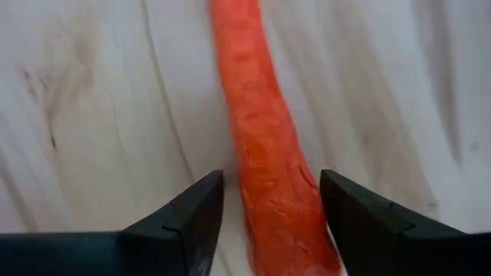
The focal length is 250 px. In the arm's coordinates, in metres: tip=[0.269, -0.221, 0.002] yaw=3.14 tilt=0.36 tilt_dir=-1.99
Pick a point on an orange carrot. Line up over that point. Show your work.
Orange carrot: at (264, 138)
Where the gripper would land: (274, 181)
Offset right in the picture ≈ -0.009 m
Offset up in the picture ≈ 0.020 m
Picture right, in the arm's axes = (cos(yaw), sin(yaw)) = (cos(3.14), sin(3.14)) = (-1.000, 0.002)
Picture up, in the arm's axes = (-sin(yaw), cos(yaw)) = (-0.002, -1.000)
Move = offset right × picture right + offset up × picture up = -0.009 × (-1.000, 0.002) + 0.020 × (-0.002, -1.000) = (0.009, -0.020) m
Target = tip + move = (0.269, -0.221) + (0.009, -0.020) = (0.278, -0.241) m
Distance to move = √(0.009² + (-0.020)²) = 0.022 m
Already lined up (within 0.02 m)? 0.022 ≥ 0.02, so no
